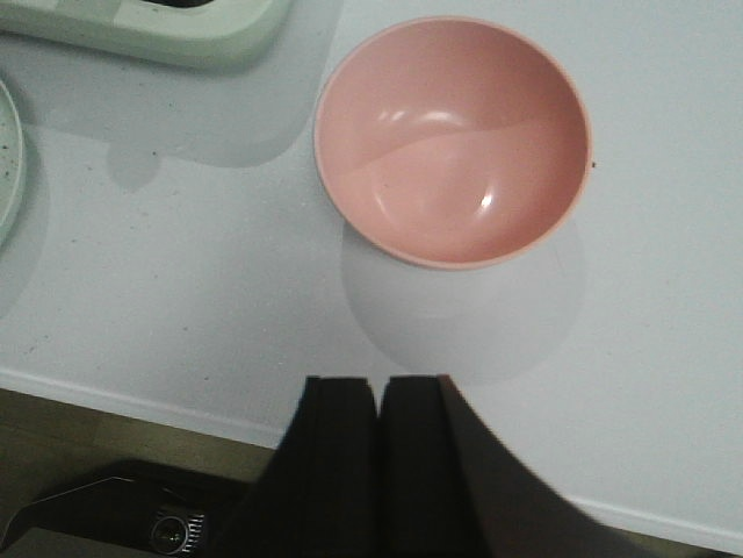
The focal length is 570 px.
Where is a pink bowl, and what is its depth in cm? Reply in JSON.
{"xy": [453, 134], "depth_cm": 31.5}
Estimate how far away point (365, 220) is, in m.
0.301
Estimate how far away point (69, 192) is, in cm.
32.7
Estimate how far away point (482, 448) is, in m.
0.084
